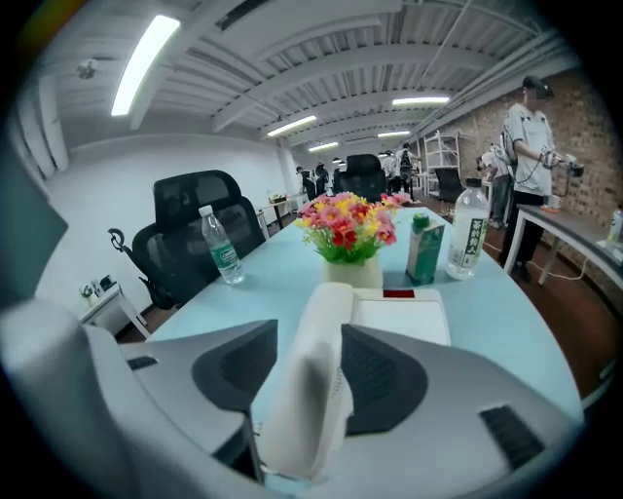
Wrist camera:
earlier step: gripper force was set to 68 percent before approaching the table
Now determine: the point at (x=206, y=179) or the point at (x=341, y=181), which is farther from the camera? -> point at (x=341, y=181)
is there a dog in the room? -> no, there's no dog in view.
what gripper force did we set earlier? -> 68 percent
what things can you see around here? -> there's a table with colorful flowers in a pot, two bottles, a green carton and a white object by the gripper, plus black office chairs and some people in the background.
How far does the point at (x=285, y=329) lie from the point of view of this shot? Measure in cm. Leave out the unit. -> 23.1
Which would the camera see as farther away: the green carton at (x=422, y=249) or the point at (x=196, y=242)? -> point at (x=196, y=242)
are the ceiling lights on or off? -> the ceiling lights are on.
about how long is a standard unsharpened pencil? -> about 19 cm
